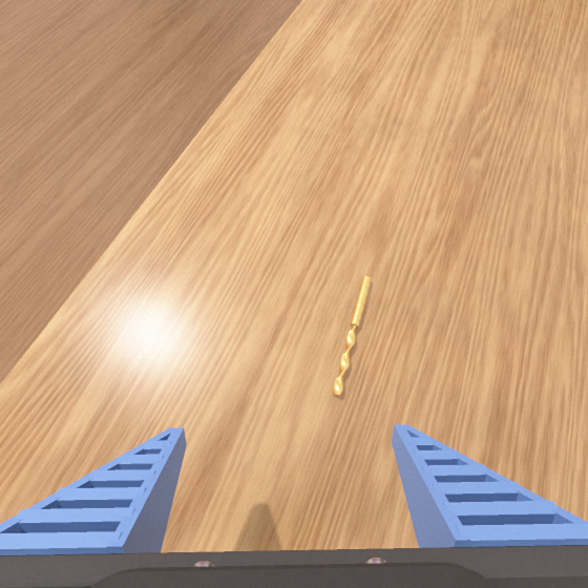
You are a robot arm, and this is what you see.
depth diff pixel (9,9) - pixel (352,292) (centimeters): 121
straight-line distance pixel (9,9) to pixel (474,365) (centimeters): 209
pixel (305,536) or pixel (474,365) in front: pixel (305,536)
